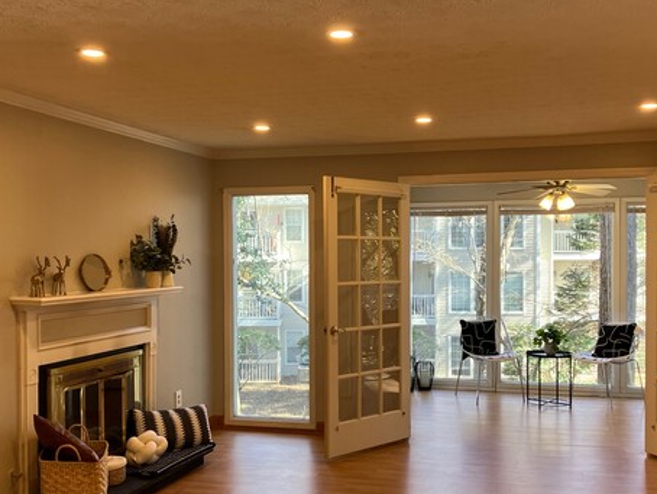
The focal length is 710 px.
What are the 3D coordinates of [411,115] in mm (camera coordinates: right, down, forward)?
(535, -841, 4591)

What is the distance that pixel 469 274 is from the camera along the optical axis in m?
8.16

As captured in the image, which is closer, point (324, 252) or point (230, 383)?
point (324, 252)

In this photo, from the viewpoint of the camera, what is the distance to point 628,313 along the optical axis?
7580 mm

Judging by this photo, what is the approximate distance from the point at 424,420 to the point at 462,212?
2723 millimetres

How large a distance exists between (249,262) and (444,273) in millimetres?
2863

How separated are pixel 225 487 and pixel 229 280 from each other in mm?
2133

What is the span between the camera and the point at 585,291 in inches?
306

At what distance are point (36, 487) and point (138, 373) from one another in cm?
115

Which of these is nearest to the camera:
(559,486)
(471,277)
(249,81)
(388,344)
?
(249,81)

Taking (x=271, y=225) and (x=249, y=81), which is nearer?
(x=249, y=81)

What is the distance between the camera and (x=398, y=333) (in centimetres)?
564

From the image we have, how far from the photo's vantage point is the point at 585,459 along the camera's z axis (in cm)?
502

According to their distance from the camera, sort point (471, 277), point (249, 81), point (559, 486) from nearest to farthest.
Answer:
point (249, 81) < point (559, 486) < point (471, 277)

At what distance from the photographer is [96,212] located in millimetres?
4675

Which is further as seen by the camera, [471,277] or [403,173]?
[471,277]

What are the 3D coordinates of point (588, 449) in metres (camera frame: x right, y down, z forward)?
(1.99, 1.55, 5.31)

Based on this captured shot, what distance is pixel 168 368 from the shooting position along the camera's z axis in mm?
5474

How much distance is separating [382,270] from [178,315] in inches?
65.0

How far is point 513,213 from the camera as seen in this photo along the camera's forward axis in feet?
26.3

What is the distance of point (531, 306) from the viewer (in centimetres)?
797

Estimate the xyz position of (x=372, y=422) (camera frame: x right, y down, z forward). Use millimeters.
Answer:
(336, 1331, 5351)

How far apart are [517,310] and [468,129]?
3506 millimetres
